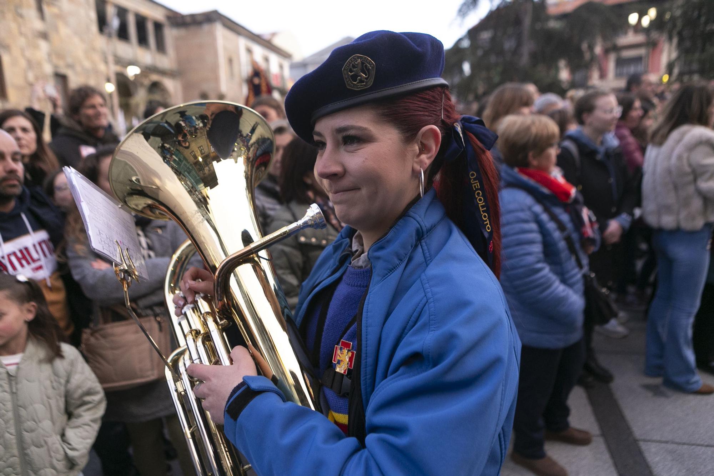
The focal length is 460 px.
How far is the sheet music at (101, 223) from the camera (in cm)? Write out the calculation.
Opposite edges: (64, 167), (148, 279)
Actual size ≈ 36.1 cm
Apparent size = √((148 − 64)² + (279 − 167)²) = 140 px
Depth = focal length × actual size ÷ apparent size = 460 × 36.1 ÷ 140 = 118.6 cm
